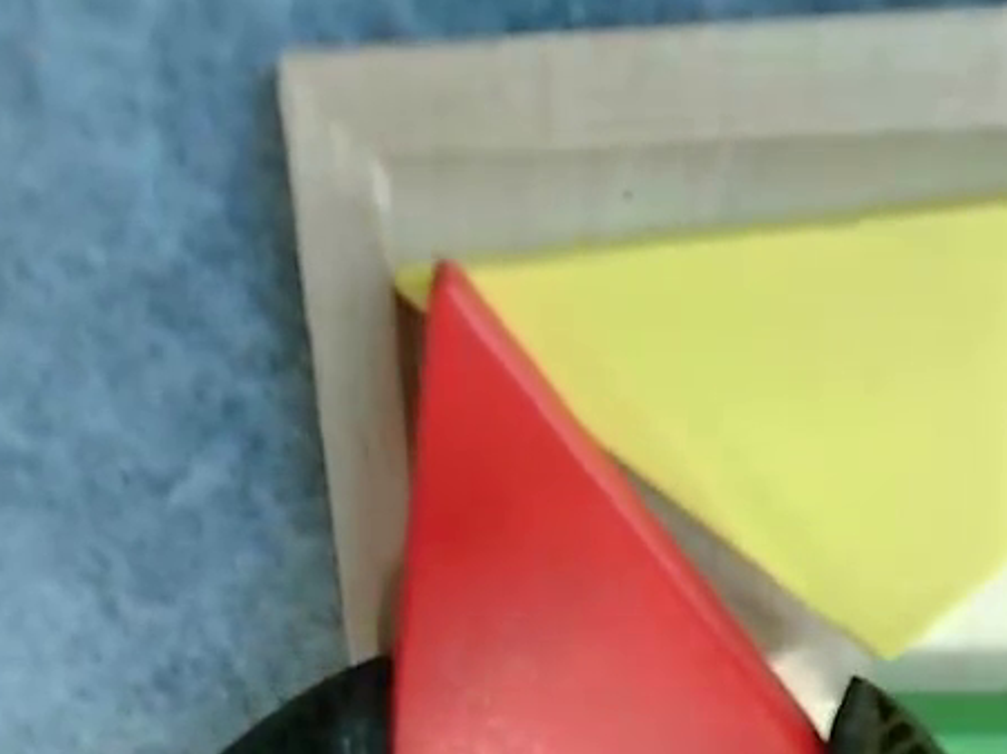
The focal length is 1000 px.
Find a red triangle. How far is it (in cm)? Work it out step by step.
Location: (557, 688)
Edge pixels: (396, 641), (770, 671)
Size in pixels = √((770 - 396)² + (671 - 641)²) = 375 px
Physical size ≈ 4.0 cm
Distance = focal length × physical size / size in pixels = 1000 × 4.0 / 375 = 10.7 cm
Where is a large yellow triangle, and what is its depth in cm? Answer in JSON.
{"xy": [825, 400], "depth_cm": 10.2}
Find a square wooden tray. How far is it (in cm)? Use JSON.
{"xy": [338, 375], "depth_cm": 10.4}
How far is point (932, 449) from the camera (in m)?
0.10
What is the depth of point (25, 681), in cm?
13.1
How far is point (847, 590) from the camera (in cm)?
11.1
